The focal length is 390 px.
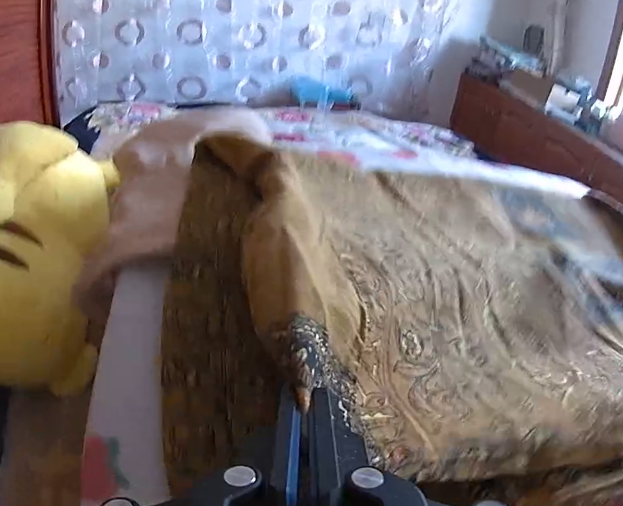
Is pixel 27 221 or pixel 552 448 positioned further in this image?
pixel 27 221

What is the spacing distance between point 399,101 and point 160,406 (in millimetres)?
2322

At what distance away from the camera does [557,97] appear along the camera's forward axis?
1.58 meters

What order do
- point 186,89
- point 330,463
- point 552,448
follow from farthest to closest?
1. point 186,89
2. point 552,448
3. point 330,463

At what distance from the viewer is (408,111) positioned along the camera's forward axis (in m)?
2.24

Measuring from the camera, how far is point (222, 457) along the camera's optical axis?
136mm

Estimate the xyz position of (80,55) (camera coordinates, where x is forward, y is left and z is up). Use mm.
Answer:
(1633, 1186, 1090)

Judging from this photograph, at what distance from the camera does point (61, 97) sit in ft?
5.65

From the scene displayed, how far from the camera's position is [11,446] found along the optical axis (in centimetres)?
32.5

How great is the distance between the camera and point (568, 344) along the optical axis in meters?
0.20

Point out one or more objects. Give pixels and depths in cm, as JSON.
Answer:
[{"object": "golden patterned garment", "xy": [476, 323], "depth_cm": 21.3}, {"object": "yellow plush toy", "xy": [9, 272], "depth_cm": 32.5}]

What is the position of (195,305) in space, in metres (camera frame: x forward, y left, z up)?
(0.196, 0.060, -0.026)

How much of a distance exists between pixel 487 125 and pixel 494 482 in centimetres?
227.2

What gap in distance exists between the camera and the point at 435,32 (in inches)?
77.60

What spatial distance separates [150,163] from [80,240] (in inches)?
8.49

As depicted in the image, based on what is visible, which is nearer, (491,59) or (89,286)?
(89,286)

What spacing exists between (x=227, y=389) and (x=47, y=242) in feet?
1.25

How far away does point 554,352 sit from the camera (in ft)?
0.65
